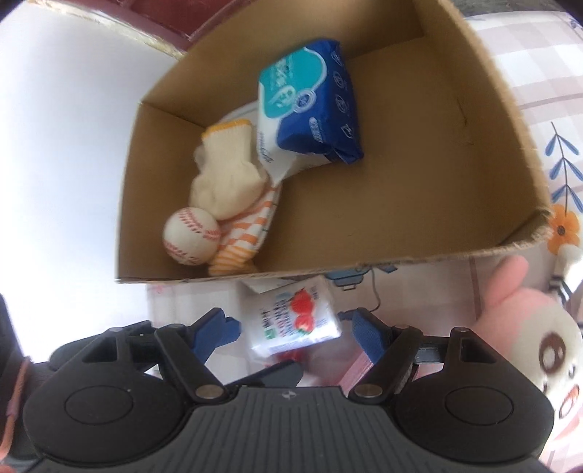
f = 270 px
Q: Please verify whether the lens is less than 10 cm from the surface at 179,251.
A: no
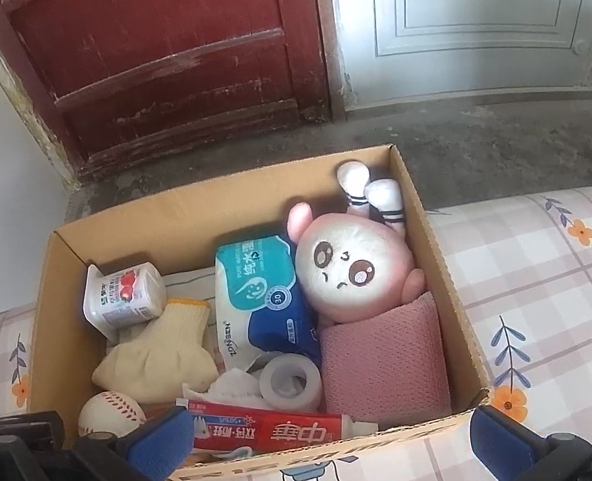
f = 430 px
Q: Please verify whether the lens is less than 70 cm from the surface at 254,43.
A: no
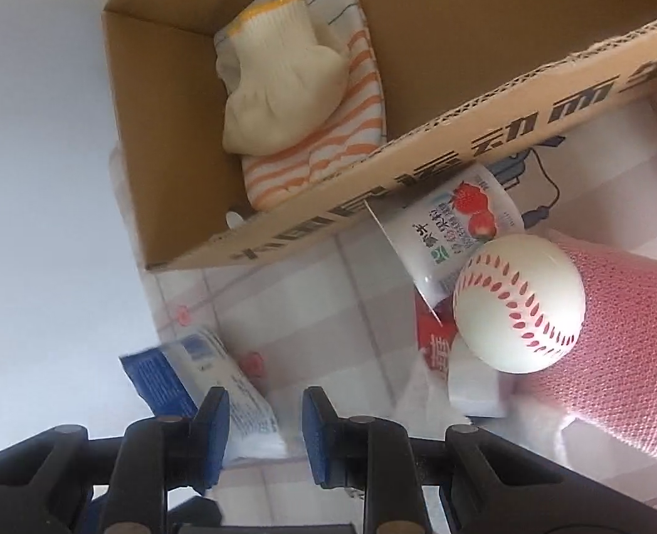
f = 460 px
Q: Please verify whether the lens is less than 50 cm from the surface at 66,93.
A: no
